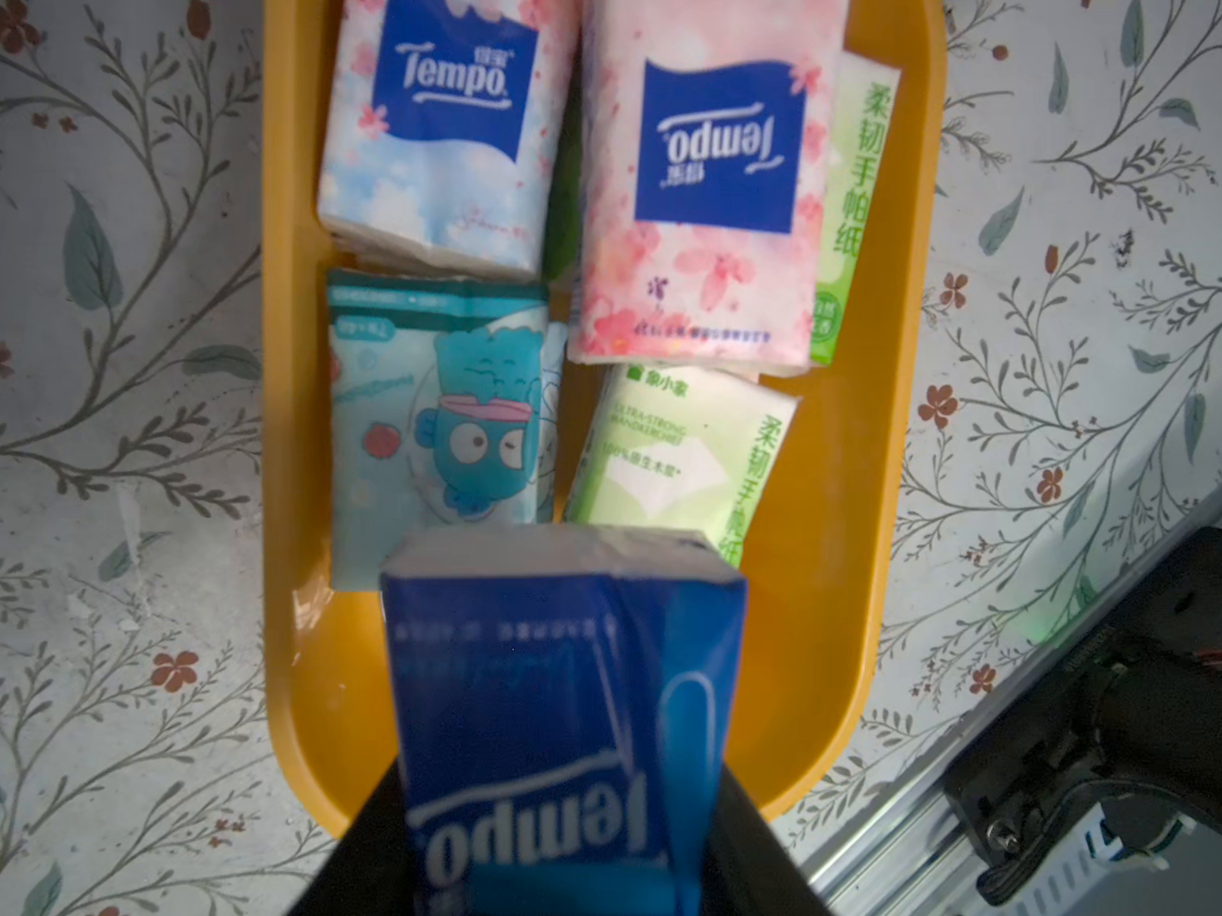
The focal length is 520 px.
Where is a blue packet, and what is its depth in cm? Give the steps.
Pixel: (444, 393)
Edges: (331, 430), (553, 428)
Size in pixels = √((553 - 331)² + (430 - 428)²) = 222 px
True size ≈ 5.2 cm
Depth = focal length · true size / size in pixels = 520 · 5.2 / 222 = 12.2 cm
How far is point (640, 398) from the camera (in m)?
0.136
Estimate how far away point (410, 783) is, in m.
0.061
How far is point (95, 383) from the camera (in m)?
0.158
